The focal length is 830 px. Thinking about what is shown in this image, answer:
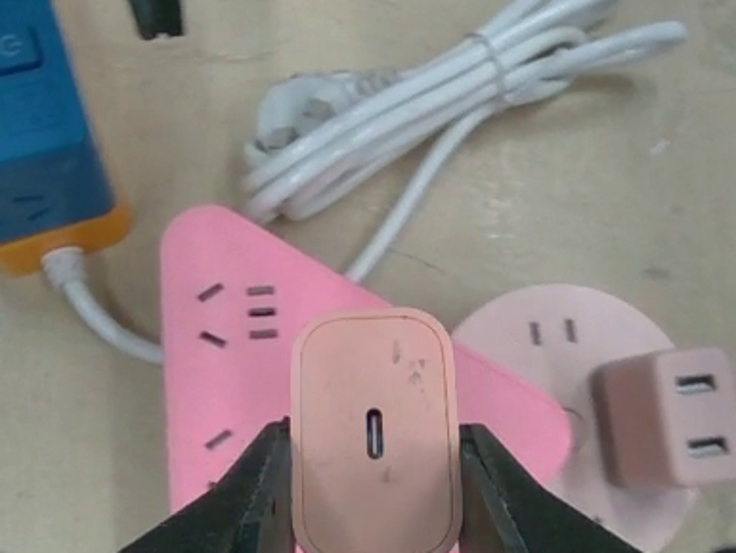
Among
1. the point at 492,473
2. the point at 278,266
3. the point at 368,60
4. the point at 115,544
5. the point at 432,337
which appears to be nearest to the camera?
the point at 492,473

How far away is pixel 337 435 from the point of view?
0.134 meters

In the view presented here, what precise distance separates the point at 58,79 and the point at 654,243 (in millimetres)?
226

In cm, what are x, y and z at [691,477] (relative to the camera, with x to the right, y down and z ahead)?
(9.1, 5.7, 23.0)

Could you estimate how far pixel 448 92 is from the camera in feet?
0.945

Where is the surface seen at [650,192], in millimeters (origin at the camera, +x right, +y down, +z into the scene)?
(114, -34, 330)

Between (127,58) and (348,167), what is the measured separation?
0.098m

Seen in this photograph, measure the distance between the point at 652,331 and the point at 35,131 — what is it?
8.05 inches

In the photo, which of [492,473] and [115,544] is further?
[115,544]

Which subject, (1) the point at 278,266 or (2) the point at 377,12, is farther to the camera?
(2) the point at 377,12

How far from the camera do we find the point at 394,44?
330mm

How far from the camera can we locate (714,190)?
0.335m

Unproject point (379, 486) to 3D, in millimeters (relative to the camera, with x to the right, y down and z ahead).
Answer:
(2, 33, 132)

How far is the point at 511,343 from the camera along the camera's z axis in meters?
0.278

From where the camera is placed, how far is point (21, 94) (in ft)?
0.698

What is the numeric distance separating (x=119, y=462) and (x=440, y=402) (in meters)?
0.178

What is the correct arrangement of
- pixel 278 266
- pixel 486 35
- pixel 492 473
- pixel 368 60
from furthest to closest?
pixel 368 60, pixel 486 35, pixel 278 266, pixel 492 473

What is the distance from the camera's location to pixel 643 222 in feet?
1.073

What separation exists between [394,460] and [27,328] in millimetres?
196

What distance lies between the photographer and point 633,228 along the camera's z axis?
1.069 feet

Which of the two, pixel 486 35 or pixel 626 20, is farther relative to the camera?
pixel 626 20

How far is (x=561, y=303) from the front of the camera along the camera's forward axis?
284 millimetres

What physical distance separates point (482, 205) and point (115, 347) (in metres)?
0.144
